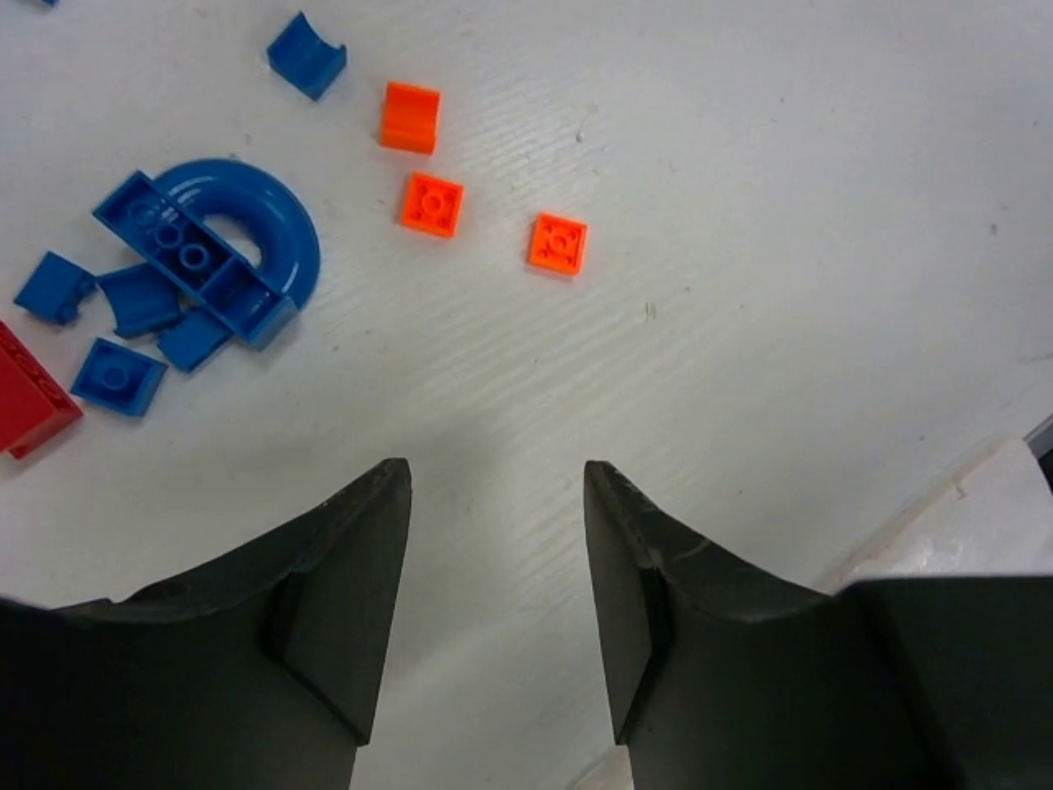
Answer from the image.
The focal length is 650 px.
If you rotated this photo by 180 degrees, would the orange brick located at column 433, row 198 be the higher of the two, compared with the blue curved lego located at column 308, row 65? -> yes
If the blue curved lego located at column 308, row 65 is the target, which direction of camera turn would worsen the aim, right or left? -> right
